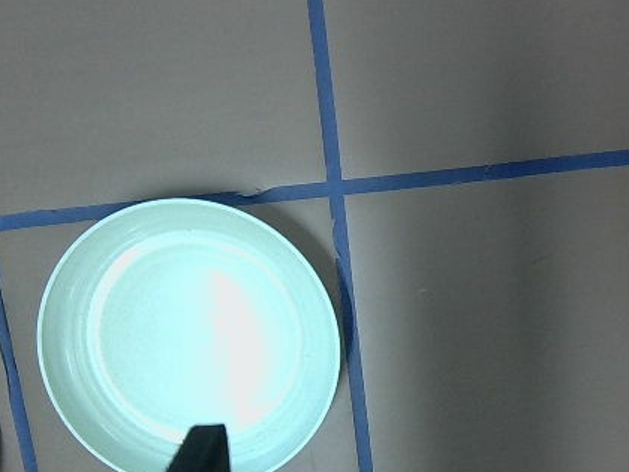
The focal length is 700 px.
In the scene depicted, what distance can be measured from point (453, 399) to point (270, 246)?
0.163 meters

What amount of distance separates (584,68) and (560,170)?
0.212ft

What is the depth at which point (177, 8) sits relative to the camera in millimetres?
457

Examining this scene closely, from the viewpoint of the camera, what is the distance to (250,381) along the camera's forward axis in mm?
480

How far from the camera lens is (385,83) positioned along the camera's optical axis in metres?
0.447

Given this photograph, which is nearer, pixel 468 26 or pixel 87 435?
pixel 468 26

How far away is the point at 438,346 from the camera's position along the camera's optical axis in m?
0.467

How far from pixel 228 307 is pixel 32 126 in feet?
0.563

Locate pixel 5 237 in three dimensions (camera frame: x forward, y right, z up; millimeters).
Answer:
(492, -205, -2)

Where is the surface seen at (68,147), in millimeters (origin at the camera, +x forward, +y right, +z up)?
(478, -159, 57)

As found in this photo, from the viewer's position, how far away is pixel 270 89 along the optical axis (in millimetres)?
457

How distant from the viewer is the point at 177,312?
1.573ft

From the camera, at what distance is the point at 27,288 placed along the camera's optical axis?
0.495 metres

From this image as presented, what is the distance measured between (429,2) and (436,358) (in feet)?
0.757

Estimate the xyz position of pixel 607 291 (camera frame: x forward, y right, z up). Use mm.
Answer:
(448, 194, -37)

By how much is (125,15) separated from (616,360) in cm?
39.1

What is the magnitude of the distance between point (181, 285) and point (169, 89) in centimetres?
12.7

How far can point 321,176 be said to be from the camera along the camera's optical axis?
46.1cm

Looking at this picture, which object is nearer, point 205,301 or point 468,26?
point 468,26

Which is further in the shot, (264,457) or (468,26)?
(264,457)

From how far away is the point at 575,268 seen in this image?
44.9 centimetres
